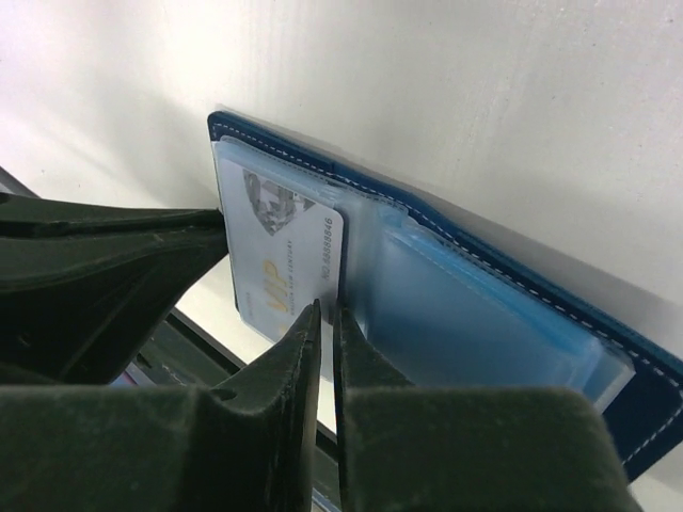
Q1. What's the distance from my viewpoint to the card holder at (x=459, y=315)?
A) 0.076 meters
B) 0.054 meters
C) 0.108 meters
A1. C

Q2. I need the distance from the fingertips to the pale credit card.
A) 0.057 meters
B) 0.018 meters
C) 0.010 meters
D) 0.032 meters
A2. D

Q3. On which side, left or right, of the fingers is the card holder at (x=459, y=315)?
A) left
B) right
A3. B

